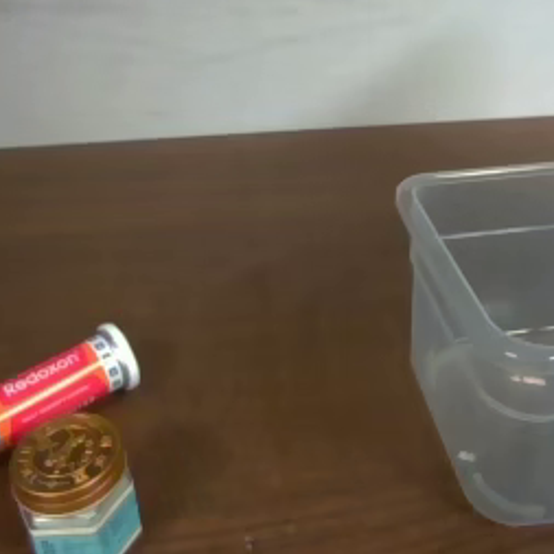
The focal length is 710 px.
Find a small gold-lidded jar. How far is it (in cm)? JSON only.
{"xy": [71, 482], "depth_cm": 25.5}
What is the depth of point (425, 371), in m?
0.33
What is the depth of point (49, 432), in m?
0.28
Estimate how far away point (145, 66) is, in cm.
58.7
